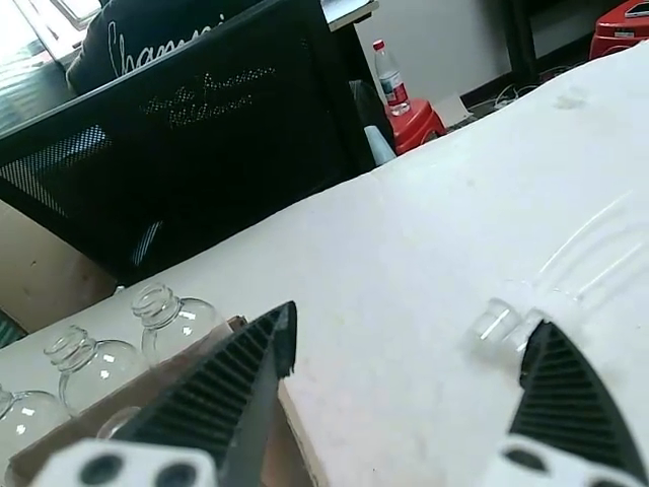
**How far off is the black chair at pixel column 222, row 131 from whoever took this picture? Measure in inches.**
Around 23.7 in.

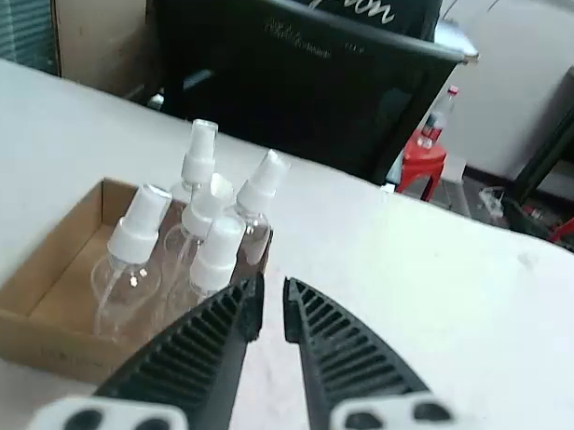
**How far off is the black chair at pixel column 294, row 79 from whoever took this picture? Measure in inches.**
Around 28.5 in.

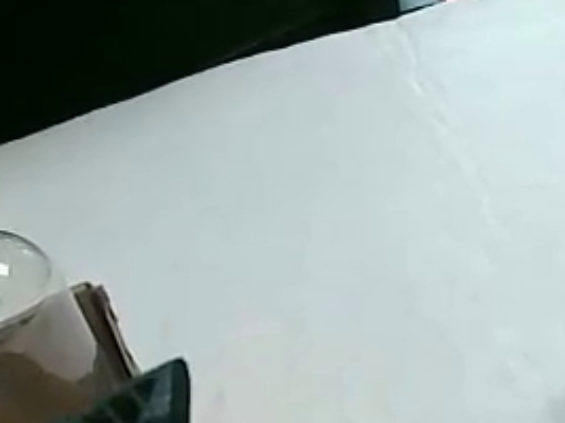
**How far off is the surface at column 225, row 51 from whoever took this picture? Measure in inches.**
Around 28.0 in.

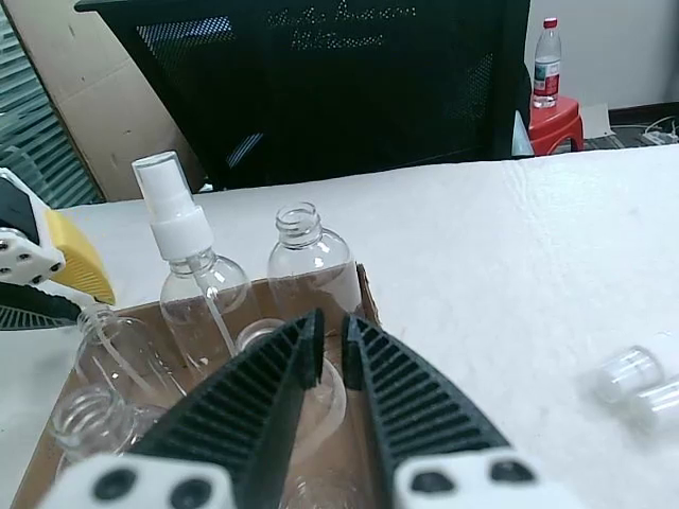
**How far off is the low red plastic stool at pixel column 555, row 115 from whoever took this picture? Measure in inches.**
Around 60.1 in.

